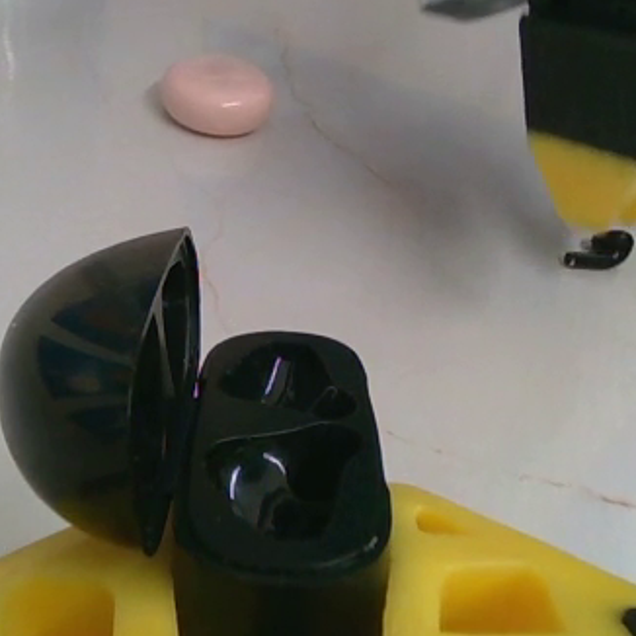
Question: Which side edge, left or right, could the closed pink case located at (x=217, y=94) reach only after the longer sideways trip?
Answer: Right

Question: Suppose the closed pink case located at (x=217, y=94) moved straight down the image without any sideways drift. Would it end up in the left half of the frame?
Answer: Yes

